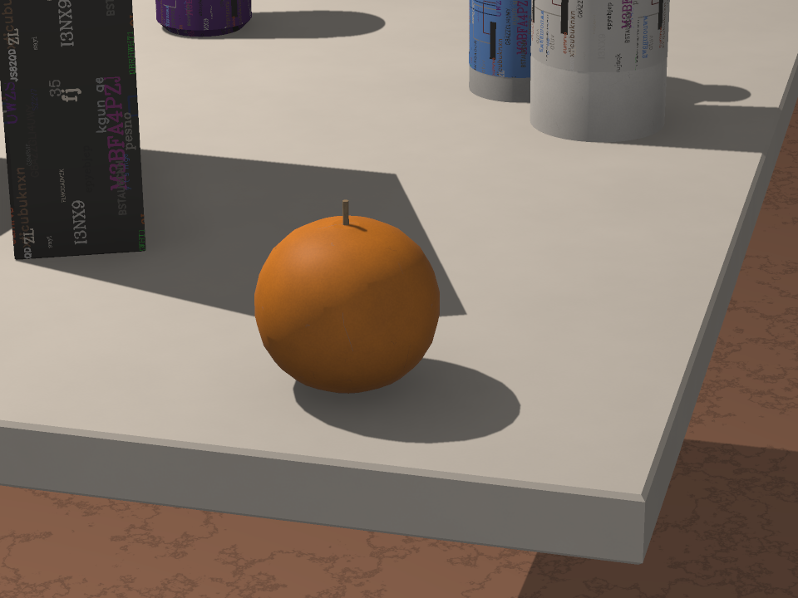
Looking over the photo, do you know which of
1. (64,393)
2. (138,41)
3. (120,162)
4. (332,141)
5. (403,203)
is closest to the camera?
(64,393)

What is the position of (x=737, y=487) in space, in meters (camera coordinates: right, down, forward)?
(0.405, 0.225, 2.599)

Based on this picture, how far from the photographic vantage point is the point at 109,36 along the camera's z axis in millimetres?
1004

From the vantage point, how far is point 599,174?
45.13 inches

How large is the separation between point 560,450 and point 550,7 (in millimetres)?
398

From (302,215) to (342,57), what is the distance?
28.1 centimetres

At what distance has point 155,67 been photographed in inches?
52.55

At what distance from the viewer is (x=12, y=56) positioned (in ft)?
3.282

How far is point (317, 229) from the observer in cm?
87.9

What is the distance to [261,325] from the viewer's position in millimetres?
881

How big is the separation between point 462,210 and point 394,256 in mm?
233

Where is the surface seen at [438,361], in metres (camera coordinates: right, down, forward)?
(0.017, 0.027, 0.926)

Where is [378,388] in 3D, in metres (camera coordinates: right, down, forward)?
(-0.008, 0.036, 0.886)

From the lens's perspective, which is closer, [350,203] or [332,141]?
[350,203]

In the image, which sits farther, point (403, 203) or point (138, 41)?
point (138, 41)

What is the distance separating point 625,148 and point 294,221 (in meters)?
0.207

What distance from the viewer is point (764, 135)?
1204 millimetres

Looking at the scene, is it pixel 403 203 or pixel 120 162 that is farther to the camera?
pixel 403 203

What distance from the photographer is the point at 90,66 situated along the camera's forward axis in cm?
100.8

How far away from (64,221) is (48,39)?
0.090 m

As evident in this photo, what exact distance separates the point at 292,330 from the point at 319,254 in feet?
0.105

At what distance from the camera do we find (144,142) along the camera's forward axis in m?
1.201

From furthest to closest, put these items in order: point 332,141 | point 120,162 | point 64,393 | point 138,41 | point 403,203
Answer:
point 138,41 → point 332,141 → point 403,203 → point 120,162 → point 64,393
